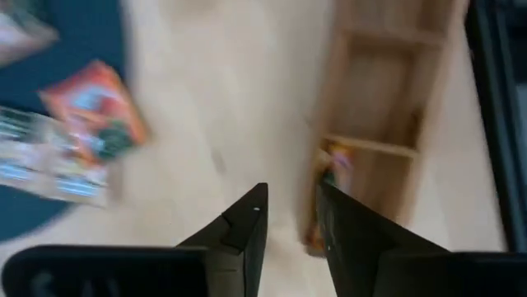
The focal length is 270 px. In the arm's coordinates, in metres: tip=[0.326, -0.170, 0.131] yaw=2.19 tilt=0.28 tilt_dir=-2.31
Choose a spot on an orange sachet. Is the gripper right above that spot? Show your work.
Orange sachet: at (334, 165)
Where the gripper would land: (286, 161)
Offset right in the image ≈ 0.034 m
Offset up in the image ≈ 0.003 m
Image right, in the arm's axes = (cos(yaw), sin(yaw)) = (cos(2.19), sin(2.19)) = (-0.580, 0.814)
Image up, in the arm's axes = (-sin(yaw), cos(yaw)) = (-0.814, -0.580)
Move = offset right × image right + offset up × image up = 0.034 × (-0.580, 0.814) + 0.003 × (-0.814, -0.580) = (-0.022, 0.026) m
Goal = tip + move = (0.326, -0.170) + (-0.022, 0.026) = (0.304, -0.144) m
Distance to move = √((-0.022)² + 0.026²) = 0.034 m
Lined up (within 0.02 m)? 0.034 ≥ 0.02, so no
